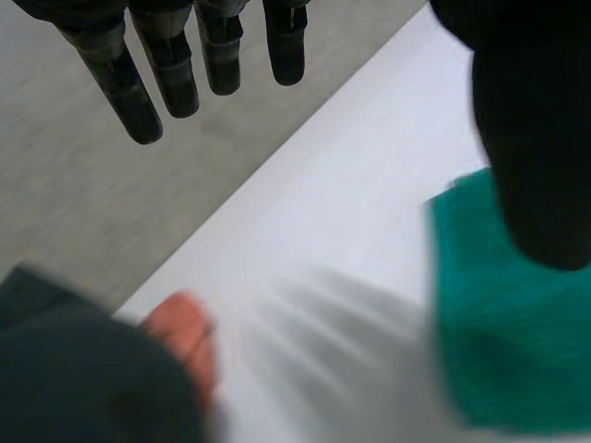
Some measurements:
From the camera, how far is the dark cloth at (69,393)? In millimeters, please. About 176 mm.
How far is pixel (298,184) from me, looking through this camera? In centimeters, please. About 51 cm.
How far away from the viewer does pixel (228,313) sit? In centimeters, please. About 38 cm.
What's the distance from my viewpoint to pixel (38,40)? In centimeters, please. About 53 cm.
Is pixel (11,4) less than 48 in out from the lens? Yes.
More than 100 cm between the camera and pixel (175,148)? No.
